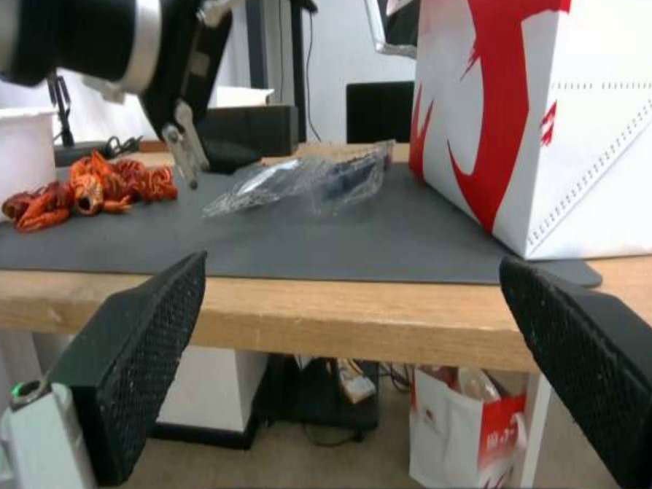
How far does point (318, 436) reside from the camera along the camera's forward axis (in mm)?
1200

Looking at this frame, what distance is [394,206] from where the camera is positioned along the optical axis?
1.339 ft

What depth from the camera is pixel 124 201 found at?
0.44 meters

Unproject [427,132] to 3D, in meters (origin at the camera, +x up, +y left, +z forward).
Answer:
(0.102, -0.122, 0.430)

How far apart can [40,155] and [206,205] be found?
214mm

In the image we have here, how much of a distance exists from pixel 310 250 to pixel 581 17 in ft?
0.75

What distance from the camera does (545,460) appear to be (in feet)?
3.60

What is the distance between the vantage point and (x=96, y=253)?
0.32 m

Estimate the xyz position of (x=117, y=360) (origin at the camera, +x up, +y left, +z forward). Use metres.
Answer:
(-0.018, 0.043, 0.071)

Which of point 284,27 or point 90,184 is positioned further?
point 284,27

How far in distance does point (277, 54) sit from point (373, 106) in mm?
1931

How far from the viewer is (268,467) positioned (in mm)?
1114

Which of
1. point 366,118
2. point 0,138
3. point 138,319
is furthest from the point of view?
point 366,118

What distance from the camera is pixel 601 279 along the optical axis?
0.25 m

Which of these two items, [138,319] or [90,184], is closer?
[138,319]

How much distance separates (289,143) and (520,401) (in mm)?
749

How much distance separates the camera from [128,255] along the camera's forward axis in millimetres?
313

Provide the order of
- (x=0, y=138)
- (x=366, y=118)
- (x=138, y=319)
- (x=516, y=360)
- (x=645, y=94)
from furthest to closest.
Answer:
(x=366, y=118) > (x=0, y=138) > (x=645, y=94) > (x=516, y=360) > (x=138, y=319)

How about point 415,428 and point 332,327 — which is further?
point 415,428

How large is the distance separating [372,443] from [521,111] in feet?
3.53

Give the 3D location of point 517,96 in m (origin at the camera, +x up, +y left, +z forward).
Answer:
(0.084, -0.144, 0.266)

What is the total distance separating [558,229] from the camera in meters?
0.27

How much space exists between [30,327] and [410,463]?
1043 mm
